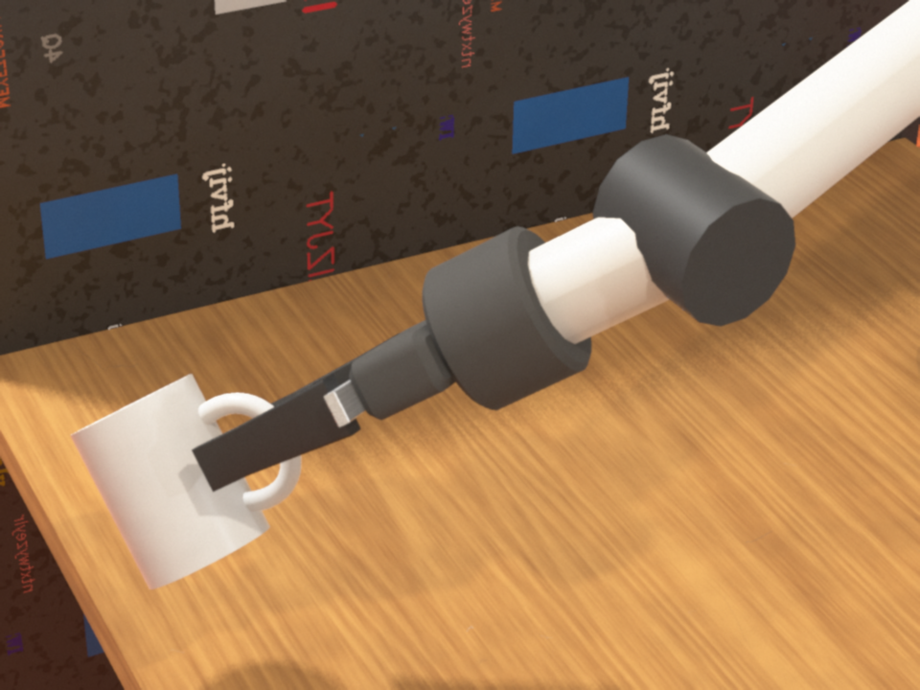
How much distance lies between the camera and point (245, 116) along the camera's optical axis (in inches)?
52.07

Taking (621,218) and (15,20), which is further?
(15,20)

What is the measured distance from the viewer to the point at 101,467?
100.8 centimetres

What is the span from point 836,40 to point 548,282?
0.649 m

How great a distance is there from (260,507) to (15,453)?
0.281m

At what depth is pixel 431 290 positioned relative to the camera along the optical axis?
37.34 inches

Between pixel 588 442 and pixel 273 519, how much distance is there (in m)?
0.196

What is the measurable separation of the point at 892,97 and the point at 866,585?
11.93 inches

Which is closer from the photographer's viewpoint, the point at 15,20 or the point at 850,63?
the point at 850,63

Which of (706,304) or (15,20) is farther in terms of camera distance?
(15,20)

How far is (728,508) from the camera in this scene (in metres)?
1.211

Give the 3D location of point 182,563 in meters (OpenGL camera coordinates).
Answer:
(-0.130, -0.103, -1.003)

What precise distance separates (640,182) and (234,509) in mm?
253

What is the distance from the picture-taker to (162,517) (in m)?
1.001

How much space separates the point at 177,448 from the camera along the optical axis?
3.289ft

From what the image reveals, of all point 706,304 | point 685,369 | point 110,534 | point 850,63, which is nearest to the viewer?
point 706,304

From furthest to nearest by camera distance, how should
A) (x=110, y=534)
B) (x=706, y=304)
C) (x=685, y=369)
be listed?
1. (x=685, y=369)
2. (x=110, y=534)
3. (x=706, y=304)

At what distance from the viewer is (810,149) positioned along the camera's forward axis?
3.098 ft

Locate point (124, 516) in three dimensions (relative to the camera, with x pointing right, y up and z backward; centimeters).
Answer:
(-15.9, -8.1, -101.0)

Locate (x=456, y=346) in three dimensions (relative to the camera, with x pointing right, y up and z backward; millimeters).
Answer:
(-1, -1, -937)

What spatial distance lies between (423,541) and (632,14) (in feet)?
1.399

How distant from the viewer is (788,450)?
1.258 metres

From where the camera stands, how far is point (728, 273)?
0.908 m
